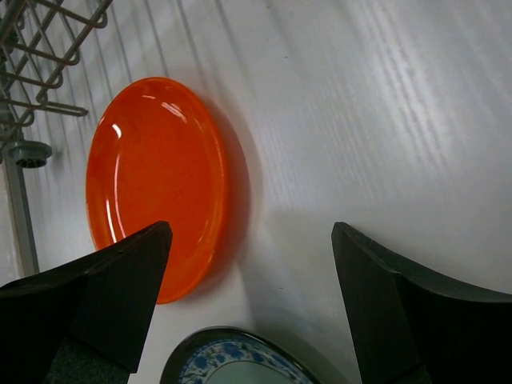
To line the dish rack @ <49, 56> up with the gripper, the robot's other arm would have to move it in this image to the right.
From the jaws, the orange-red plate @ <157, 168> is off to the left as seen in the photo.
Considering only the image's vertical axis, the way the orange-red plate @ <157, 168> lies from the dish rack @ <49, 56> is down.
